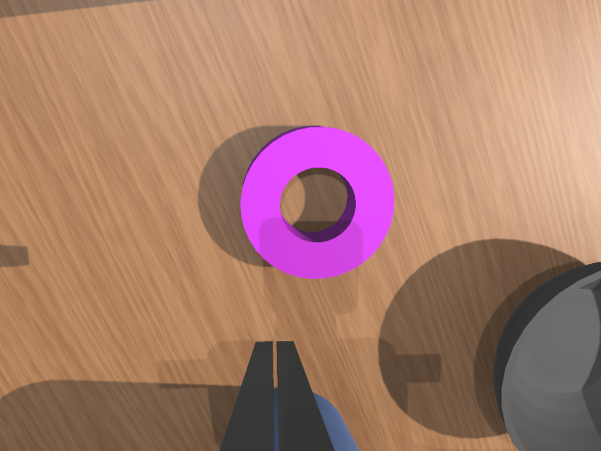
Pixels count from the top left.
Going straight from the bowl at column 599, row 368 to pixel column 44, row 288 covers 27 centimeters.
The bowl at column 599, row 368 lies at roughly 25 centimeters from the camera.
Measured from the camera, pixel column 84, row 164 is 21 centimeters away.
